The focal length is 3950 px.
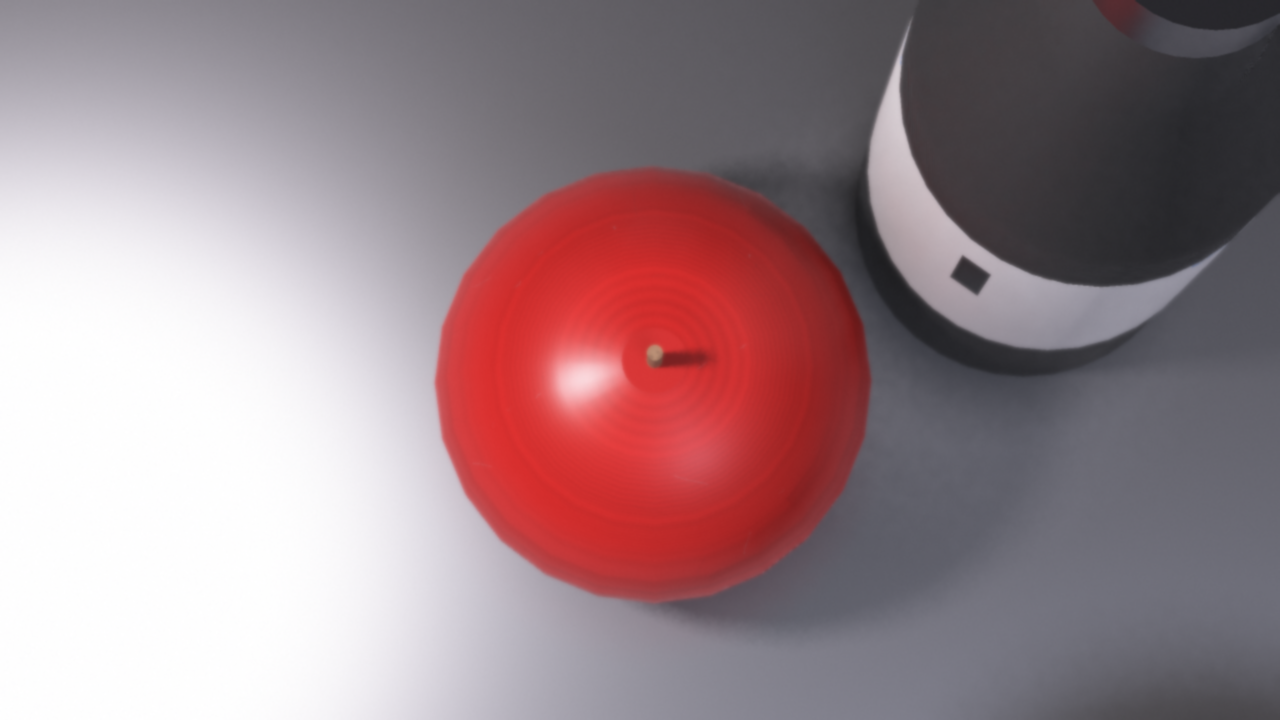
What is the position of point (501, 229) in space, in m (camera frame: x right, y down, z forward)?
(-0.023, -0.022, 0.663)

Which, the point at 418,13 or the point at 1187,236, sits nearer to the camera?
the point at 1187,236

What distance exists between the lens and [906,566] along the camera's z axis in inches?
27.49

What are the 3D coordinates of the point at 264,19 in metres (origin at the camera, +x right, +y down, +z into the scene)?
(-0.068, -0.061, 0.710)

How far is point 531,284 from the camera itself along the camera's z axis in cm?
64.2

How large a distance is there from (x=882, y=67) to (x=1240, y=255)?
0.237 ft

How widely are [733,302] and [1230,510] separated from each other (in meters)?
0.115

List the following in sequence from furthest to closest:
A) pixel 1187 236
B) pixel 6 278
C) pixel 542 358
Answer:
pixel 6 278, pixel 542 358, pixel 1187 236

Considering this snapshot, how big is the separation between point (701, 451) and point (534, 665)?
0.255 feet

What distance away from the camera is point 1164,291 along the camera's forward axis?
2.012 feet

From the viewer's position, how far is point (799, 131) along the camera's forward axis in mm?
707

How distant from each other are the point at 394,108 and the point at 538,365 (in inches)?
3.47

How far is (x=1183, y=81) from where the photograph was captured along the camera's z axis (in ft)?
1.664

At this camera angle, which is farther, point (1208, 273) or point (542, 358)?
point (1208, 273)

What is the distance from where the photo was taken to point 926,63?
1.849 ft

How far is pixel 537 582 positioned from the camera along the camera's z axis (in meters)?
0.698

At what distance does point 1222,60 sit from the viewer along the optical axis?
49.9cm

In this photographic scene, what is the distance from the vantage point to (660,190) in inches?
25.60

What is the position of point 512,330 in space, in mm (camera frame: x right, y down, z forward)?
(-21, -5, 641)

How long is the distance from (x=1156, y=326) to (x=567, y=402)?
125 millimetres

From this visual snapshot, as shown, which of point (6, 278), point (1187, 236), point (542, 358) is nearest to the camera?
point (1187, 236)

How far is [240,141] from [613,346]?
0.105 m

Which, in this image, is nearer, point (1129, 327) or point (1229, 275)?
point (1129, 327)
